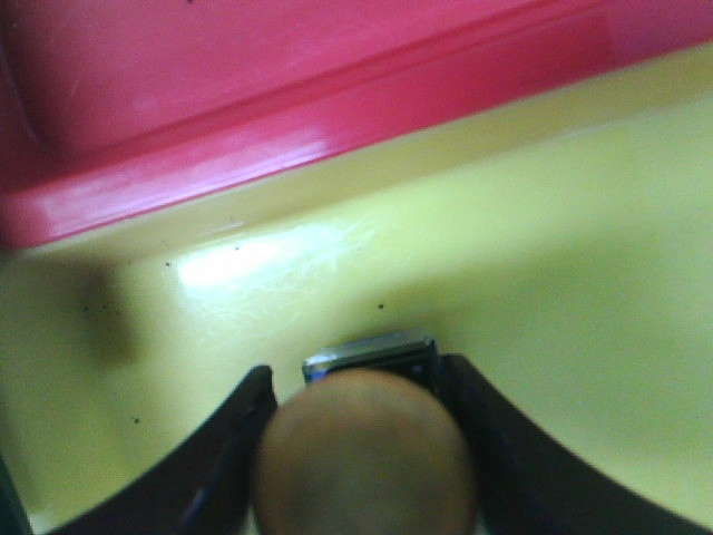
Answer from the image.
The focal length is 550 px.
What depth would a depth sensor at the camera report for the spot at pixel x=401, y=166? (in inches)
Roughly 5.7 inches from the viewpoint.
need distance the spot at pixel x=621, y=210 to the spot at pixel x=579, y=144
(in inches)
Straight line: 0.8 inches.
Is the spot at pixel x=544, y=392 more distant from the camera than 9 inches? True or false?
false
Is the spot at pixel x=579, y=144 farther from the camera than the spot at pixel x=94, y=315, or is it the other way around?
It's the spot at pixel x=94, y=315.
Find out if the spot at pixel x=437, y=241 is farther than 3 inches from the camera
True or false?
true
